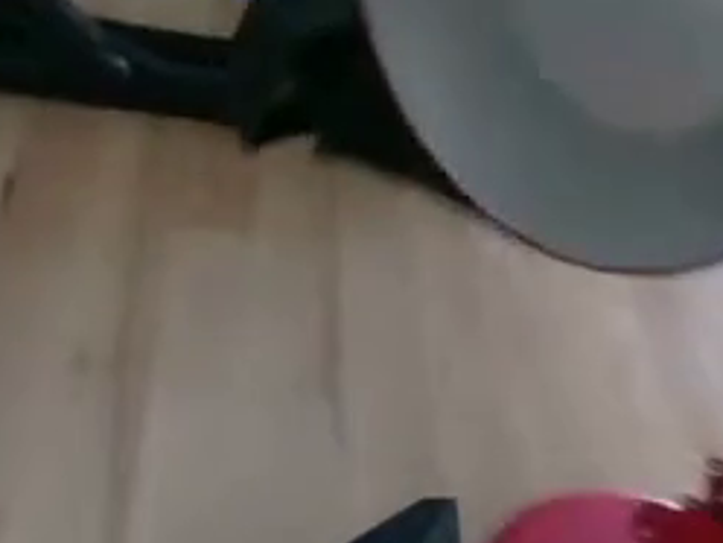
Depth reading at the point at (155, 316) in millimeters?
517
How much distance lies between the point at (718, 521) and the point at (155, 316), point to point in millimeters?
308
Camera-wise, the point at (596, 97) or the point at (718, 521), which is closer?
point at (596, 97)
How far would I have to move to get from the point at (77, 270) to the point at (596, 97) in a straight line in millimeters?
391
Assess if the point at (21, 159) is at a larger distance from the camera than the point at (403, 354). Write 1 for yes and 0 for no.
1
